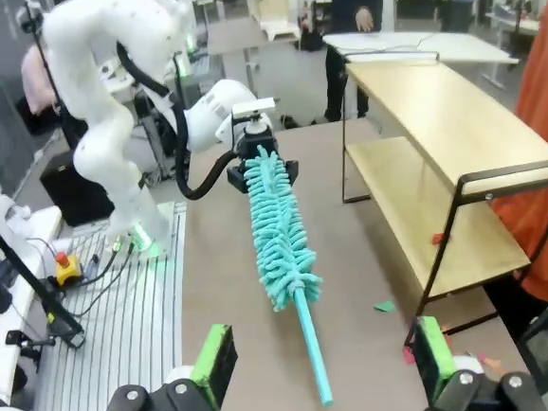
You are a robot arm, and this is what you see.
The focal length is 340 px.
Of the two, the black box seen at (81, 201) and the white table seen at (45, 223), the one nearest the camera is the white table.
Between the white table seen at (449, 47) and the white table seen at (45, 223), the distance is 2.24 m.
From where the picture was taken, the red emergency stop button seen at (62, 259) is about 0.84 m away.
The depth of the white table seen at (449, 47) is 1.77 m.
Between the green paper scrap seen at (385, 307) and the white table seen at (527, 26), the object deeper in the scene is the white table.
